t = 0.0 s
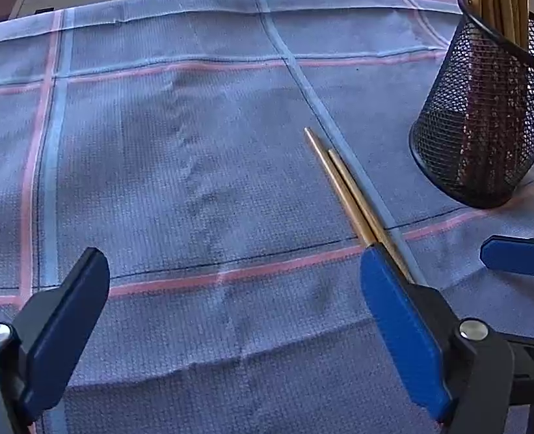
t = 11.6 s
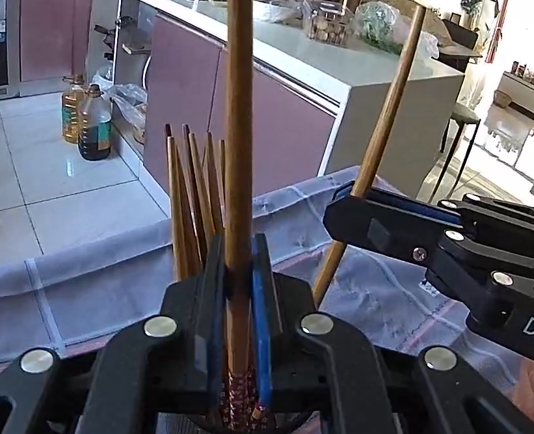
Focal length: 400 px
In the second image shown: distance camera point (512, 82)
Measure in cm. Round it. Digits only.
389
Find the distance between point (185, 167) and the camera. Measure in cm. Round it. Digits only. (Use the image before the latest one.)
20
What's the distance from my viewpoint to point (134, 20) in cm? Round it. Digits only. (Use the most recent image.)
147
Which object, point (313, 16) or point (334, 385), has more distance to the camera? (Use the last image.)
point (313, 16)
